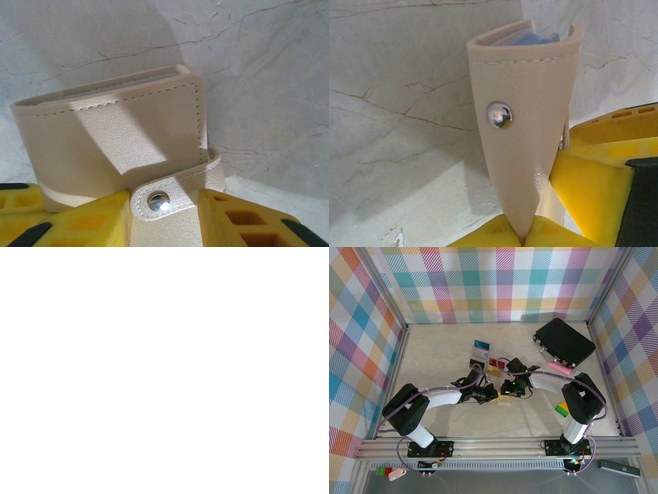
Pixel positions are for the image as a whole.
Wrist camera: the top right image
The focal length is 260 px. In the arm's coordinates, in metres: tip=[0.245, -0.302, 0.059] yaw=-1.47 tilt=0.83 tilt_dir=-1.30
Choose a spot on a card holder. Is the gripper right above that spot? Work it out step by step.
Card holder: at (524, 126)
Going straight down, the gripper lands at: (457, 192)
Error right in the picture ≈ -0.005 m, after correcting for the viewing angle (in raw pixels, the point is right of the landing spot)
Error up in the picture ≈ 0.042 m
Picture right, in the arm's axes = (cos(yaw), sin(yaw)) = (cos(-1.47), sin(-1.47)) = (0.101, -0.995)
Picture up, in the arm's axes = (-sin(yaw), cos(yaw)) = (0.995, 0.101)
Move = error right · picture right + error up · picture up = -0.005 · (0.101, -0.995) + 0.042 · (0.995, 0.101) = (0.041, 0.009) m
Target = tip + move = (0.245, -0.302) + (0.041, 0.009) = (0.286, -0.293) m
Length of the move = √(0.041² + 0.009²) = 0.042 m
Lined up (within 0.02 m)? 0.042 ≥ 0.02, so no
